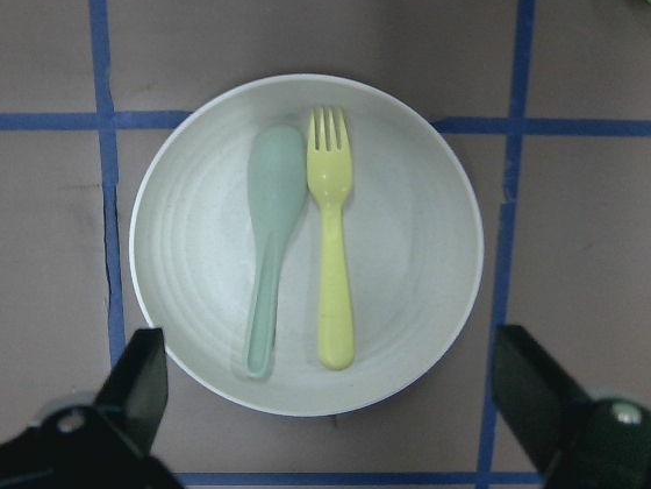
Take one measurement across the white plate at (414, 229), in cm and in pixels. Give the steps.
Physical size ≈ 20.0 cm
Edge pixels: (212, 100), (399, 391)
Size in the image = √((399 − 212)² + (391 − 100)²) = 346 px
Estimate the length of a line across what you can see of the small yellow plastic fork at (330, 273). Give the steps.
Physical size ≈ 15.8 cm
Edge pixels: (329, 108), (331, 368)
Size in the image = √((331 − 329)² + (368 − 108)²) = 260 px
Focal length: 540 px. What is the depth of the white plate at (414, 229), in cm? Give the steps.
Depth = focal length × physical size ÷ size in the image = 540 × 20.0 ÷ 346 = 31.2 cm
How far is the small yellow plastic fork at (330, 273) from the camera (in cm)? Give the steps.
Depth = focal length × physical size ÷ size in the image = 540 × 15.8 ÷ 260 = 32.8 cm
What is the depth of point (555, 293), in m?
0.348
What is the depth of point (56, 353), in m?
0.350
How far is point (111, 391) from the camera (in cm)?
11.2
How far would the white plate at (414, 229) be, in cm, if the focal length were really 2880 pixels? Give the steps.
Depth = focal length × physical size ÷ size in the image = 2880 × 20.0 ÷ 346 = 166.5 cm
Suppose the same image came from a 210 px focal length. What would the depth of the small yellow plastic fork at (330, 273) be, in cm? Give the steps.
Depth = focal length × physical size ÷ size in the image = 210 × 15.8 ÷ 260 = 12.8 cm
